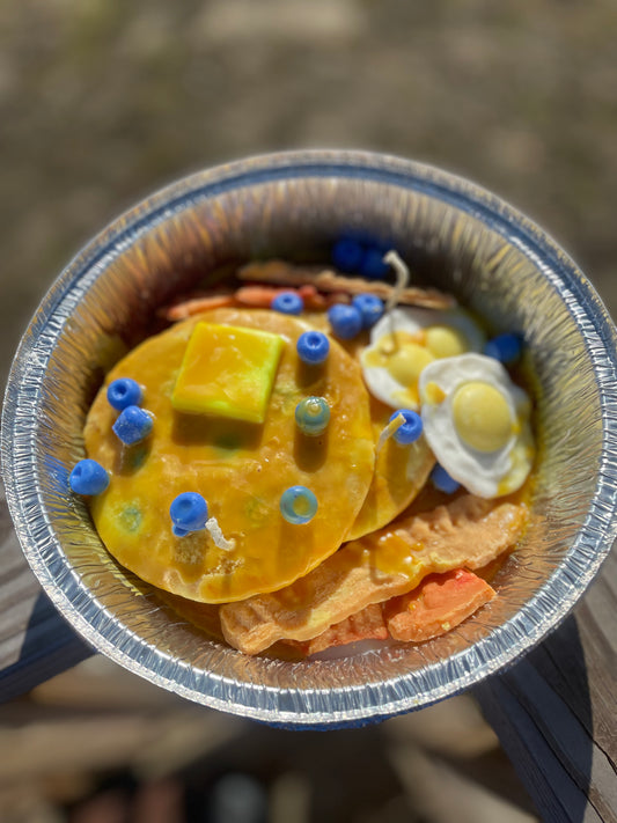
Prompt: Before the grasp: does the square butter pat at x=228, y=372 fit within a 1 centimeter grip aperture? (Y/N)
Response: N

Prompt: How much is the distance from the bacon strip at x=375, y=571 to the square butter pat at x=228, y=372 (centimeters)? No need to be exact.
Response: ~7 centimeters

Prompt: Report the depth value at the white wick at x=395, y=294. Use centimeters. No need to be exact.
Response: About 35 centimeters from the camera.

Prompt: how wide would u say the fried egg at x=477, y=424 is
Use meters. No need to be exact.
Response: Maybe 0.03 meters.

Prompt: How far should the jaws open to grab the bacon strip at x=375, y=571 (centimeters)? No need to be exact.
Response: Somewhere near 2 centimeters.

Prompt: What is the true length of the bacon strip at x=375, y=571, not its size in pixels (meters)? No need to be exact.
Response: About 0.10 meters.

